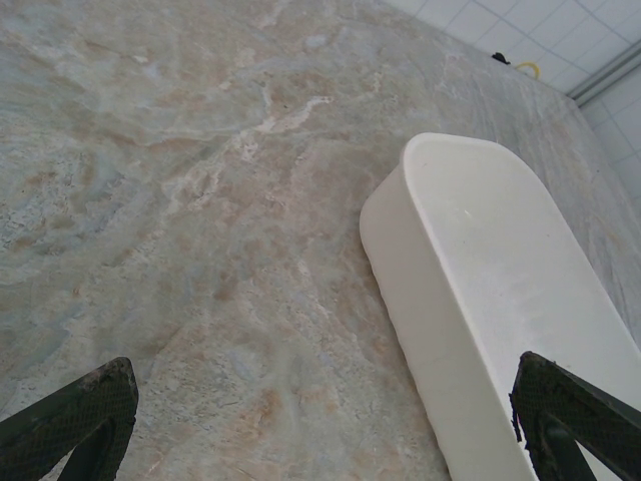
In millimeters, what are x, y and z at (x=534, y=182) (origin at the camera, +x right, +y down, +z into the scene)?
(168, -46, 305)

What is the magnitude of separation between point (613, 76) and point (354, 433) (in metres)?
0.848

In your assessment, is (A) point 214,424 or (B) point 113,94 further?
(B) point 113,94

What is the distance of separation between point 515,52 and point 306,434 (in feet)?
2.324

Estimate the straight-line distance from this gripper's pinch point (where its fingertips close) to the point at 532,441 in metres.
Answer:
0.049

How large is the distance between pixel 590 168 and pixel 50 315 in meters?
0.699

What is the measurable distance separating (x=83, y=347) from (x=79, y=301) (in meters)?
0.020

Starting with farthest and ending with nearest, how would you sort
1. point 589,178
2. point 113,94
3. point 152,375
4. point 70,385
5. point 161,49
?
point 589,178 → point 161,49 → point 113,94 → point 152,375 → point 70,385

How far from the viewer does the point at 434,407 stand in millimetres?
219

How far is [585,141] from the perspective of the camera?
0.646 meters

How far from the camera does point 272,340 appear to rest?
0.205 m

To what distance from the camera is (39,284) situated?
163 millimetres

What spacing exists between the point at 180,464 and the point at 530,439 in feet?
0.445

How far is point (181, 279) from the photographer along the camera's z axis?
195 mm

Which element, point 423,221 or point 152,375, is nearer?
point 152,375

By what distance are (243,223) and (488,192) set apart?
20.8 centimetres

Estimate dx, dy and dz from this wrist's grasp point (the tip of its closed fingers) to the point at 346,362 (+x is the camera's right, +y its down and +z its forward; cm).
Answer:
(1.4, 3.5, 12.6)

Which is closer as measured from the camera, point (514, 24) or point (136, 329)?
point (136, 329)

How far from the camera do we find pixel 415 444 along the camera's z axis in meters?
0.221

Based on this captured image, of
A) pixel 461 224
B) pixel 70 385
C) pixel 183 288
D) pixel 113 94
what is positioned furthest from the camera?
pixel 461 224

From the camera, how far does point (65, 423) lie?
70mm

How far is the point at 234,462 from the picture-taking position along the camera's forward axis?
17.0 cm

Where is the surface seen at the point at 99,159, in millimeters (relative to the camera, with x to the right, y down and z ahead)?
(-113, -42, 201)

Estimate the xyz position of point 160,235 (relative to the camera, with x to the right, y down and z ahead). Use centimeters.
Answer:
(-8.1, -0.3, 19.9)

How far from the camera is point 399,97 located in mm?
387

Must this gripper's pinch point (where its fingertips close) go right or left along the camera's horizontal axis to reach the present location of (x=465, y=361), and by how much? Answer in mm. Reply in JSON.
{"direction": "right", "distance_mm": 71}

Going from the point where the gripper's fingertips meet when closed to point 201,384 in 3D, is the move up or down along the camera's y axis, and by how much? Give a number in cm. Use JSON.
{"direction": "down", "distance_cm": 3.2}
